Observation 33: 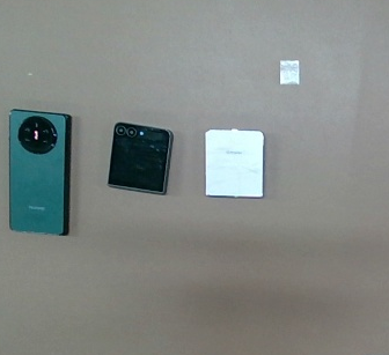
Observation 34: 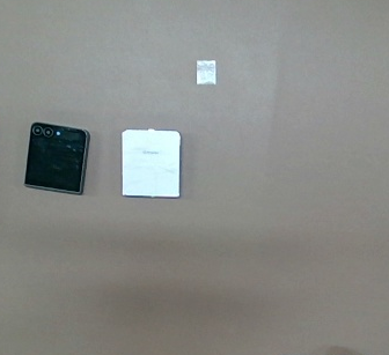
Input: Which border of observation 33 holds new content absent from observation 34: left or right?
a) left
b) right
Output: a)
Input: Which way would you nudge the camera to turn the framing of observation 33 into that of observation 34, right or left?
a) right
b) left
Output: a)
